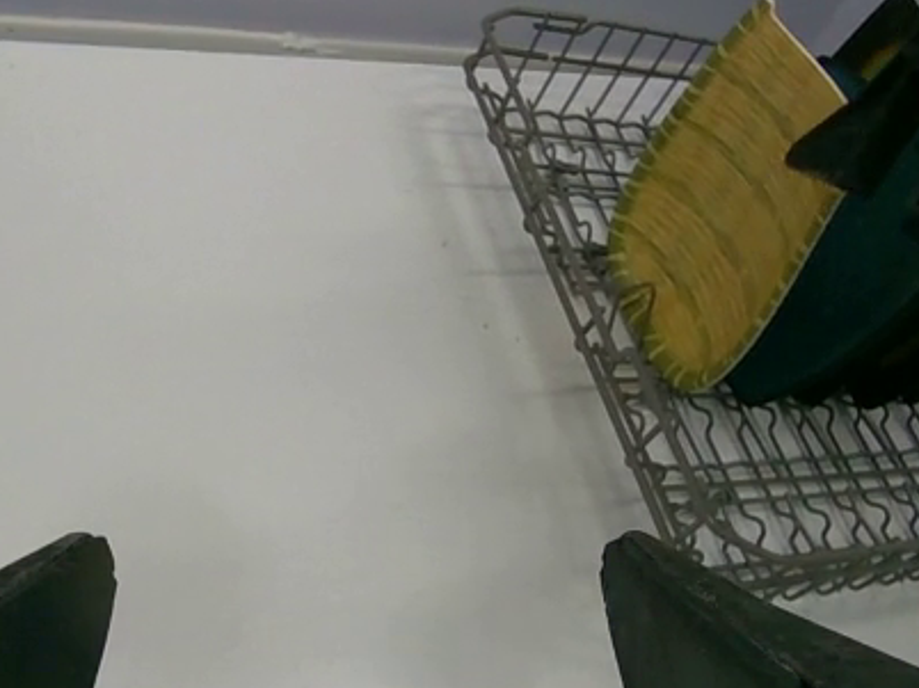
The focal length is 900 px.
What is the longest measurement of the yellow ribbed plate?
188 mm
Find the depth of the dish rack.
605 mm
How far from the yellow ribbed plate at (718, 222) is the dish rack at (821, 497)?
207 mm
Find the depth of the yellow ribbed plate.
531 mm
